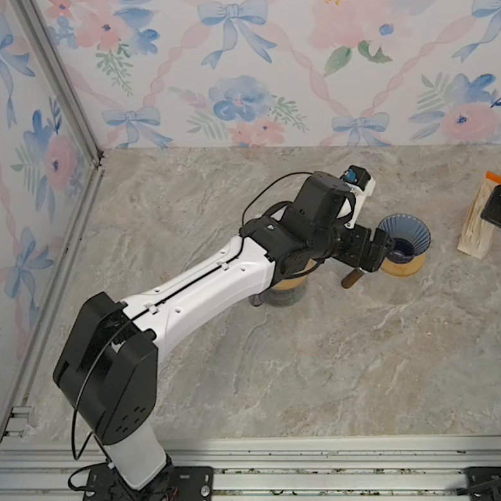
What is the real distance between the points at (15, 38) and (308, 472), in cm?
96.5
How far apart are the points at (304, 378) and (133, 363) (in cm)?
49.7
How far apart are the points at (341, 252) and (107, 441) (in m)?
0.398
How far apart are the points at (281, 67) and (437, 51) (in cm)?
34.5
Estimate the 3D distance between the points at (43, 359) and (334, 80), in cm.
83.6
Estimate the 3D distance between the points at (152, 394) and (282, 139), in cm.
84.9
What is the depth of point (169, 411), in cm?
83.4
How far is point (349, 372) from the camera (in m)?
0.882
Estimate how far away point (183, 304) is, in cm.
49.5
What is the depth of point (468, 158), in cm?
122.8
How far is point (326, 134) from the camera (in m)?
1.223
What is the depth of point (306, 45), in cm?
103.9
